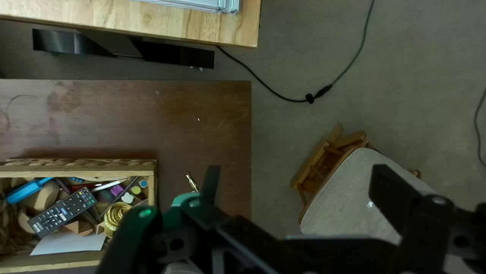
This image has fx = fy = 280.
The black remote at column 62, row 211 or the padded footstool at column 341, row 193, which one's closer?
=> black remote
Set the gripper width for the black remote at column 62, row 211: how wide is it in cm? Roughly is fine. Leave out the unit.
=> 5
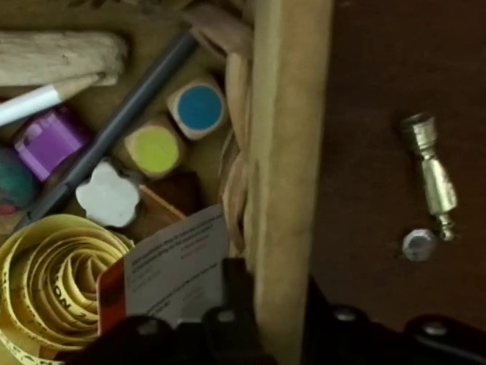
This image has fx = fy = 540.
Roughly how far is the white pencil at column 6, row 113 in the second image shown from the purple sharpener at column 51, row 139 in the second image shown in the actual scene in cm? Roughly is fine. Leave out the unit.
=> 2
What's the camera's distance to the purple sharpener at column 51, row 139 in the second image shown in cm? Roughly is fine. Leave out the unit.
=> 21
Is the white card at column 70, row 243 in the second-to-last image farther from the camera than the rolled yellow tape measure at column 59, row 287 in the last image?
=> yes
